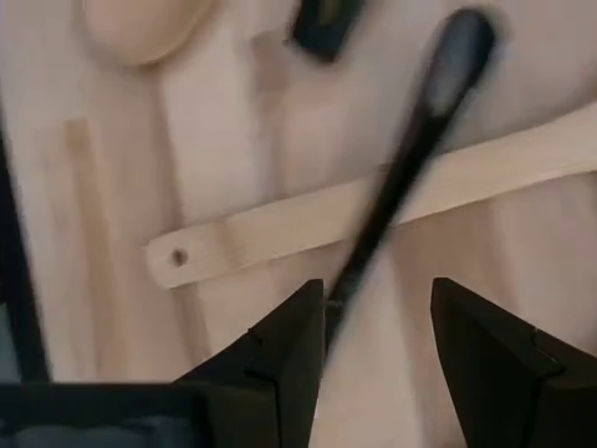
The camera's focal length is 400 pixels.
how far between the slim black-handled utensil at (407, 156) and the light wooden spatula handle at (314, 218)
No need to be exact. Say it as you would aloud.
four centimetres
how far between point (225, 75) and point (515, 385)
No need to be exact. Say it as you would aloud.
sixteen centimetres
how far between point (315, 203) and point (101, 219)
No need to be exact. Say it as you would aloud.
eleven centimetres
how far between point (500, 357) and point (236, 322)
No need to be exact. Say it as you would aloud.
fourteen centimetres
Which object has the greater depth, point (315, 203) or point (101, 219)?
point (101, 219)
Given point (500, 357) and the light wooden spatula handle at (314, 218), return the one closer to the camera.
point (500, 357)
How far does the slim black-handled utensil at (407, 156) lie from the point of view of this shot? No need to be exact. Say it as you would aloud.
fifteen centimetres
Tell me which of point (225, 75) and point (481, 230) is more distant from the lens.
point (225, 75)
